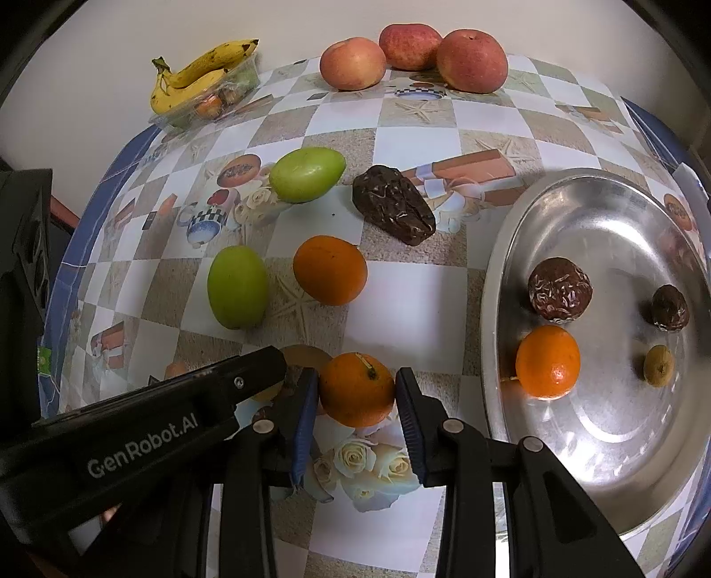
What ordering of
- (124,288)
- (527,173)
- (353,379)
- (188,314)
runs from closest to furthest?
1. (353,379)
2. (527,173)
3. (188,314)
4. (124,288)

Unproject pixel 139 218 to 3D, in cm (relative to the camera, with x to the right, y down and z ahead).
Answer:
(-27.0, -11.1, 25.2)

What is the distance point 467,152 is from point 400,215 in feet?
0.290

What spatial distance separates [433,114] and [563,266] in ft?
0.554

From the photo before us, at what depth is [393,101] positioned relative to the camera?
0.203 m

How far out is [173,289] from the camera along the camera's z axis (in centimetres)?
19.5

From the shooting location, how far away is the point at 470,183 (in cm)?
16.0

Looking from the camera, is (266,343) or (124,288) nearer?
(266,343)

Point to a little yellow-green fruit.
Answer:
(658, 366)

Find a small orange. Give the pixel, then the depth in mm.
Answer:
(358, 394), 112 mm

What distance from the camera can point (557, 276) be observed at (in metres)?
0.106

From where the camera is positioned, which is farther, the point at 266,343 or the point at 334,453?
the point at 266,343

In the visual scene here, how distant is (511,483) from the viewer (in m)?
0.061

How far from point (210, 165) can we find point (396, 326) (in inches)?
10.18

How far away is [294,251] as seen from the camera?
0.580 feet

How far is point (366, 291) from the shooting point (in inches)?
6.15

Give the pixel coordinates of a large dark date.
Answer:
[393,205]

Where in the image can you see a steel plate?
(622, 214)

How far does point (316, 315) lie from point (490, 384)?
10.2 centimetres

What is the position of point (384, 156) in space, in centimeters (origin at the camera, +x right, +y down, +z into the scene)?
(2.3, -11.2, 18.1)

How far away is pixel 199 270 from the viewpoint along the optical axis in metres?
0.194
